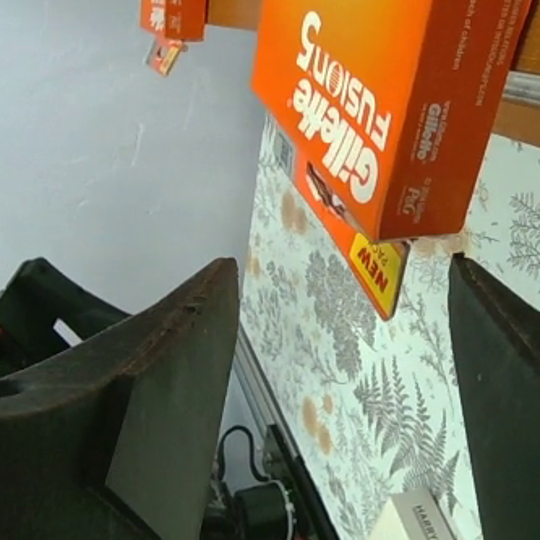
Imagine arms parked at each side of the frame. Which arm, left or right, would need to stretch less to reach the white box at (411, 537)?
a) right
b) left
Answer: a
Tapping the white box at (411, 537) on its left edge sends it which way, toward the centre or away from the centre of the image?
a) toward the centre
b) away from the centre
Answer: b
